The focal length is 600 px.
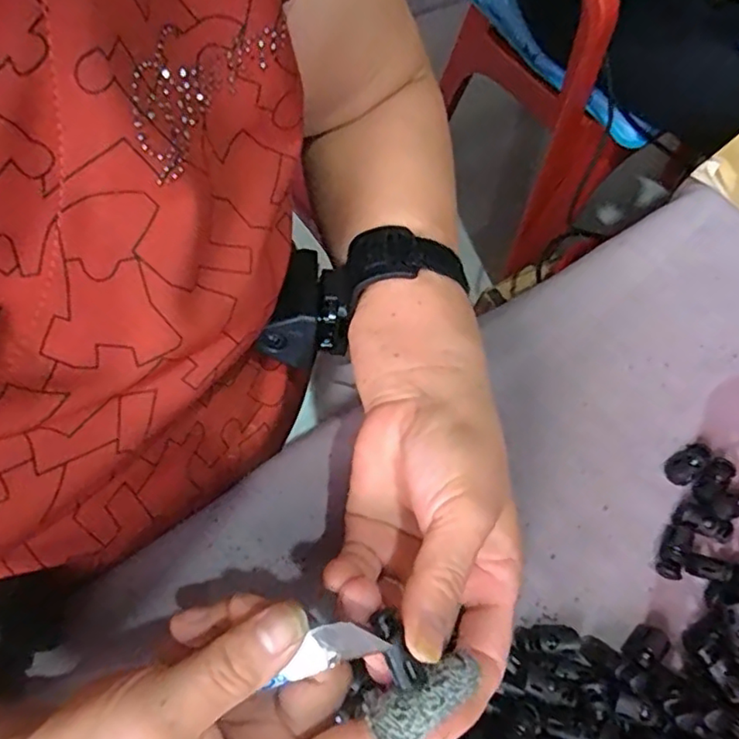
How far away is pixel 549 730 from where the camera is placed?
0.857 feet

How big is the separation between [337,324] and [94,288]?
131 mm

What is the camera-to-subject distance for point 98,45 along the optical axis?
16.1 centimetres

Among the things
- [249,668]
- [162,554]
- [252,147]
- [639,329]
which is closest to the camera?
[249,668]

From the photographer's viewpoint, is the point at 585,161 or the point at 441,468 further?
the point at 585,161

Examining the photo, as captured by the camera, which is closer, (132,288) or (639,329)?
(132,288)

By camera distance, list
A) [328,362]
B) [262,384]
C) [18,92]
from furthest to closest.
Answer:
[328,362] > [262,384] > [18,92]

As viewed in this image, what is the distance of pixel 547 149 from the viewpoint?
81.0 centimetres

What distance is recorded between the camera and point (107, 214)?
0.192 meters

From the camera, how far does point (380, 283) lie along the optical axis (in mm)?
289

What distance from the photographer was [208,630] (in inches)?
8.80

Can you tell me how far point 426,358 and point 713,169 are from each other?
317 mm

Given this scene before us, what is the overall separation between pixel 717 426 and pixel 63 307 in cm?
34.4

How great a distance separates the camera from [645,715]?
26.7 centimetres

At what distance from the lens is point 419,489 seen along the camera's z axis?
237mm

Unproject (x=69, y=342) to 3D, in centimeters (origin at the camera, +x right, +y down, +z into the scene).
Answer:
(-9.9, -0.9, 19.8)

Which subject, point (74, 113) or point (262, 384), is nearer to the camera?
point (74, 113)

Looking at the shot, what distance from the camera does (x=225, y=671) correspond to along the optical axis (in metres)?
0.193

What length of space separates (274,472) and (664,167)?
1.102m

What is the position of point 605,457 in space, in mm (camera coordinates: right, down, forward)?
(133, 50, 335)

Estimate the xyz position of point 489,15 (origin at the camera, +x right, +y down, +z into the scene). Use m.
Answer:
(0.166, -0.488, 0.821)

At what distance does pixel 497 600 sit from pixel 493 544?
0.080 feet

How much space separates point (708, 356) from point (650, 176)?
934 mm
